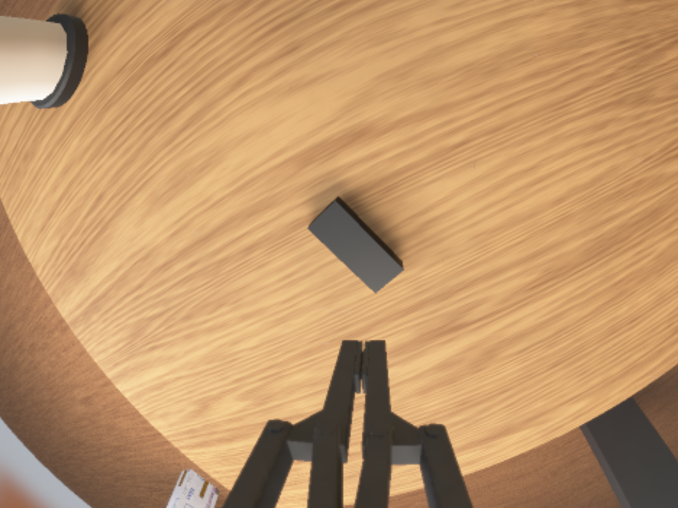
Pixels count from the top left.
**Question:** does the camera sit more than 10 centimeters from the block at pixel <355, 245>
(Y/N)
**Answer:** Y.

**Question:** Work out how far the surface at <371, 329> is from the camera's viewpoint.
**Answer:** Around 26.9 centimeters.

**Question:** What is the distance between the surface at <26, 170> and the block at pixel <355, 245>, measured point to point?
**Answer:** Around 37.0 centimeters.

**Question:** Quick sanity check: the surface at <223, 311> more than 18 centimeters out from the camera? (Y/N)
**Answer:** Y.

**Question:** What's the range from the camera to the surface at <622, 319>?
**Answer:** Around 24.3 centimeters.

